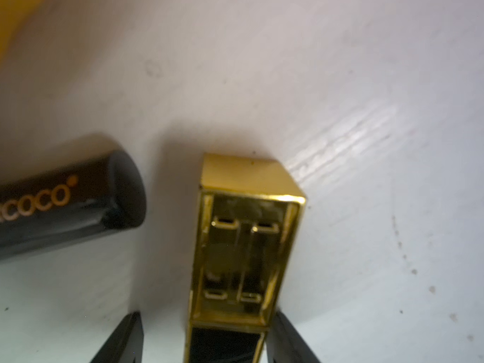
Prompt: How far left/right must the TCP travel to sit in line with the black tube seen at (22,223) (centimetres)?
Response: 4.5 left

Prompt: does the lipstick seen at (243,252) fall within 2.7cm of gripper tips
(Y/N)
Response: N

